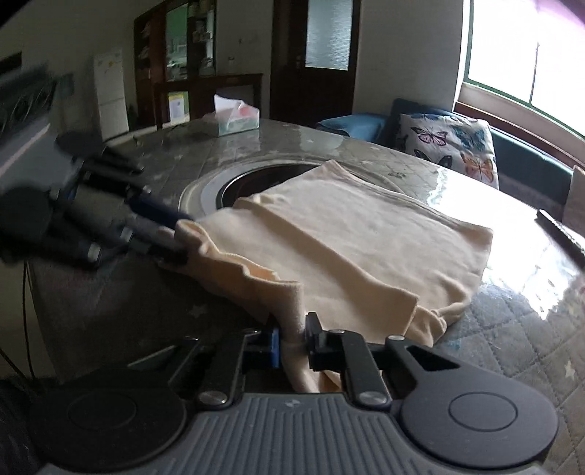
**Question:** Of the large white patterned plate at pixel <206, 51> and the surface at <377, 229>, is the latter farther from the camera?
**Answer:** No large white patterned plate visible.

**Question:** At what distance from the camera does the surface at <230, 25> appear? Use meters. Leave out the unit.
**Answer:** 2.028

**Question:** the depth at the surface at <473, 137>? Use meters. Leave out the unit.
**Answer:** 1.237

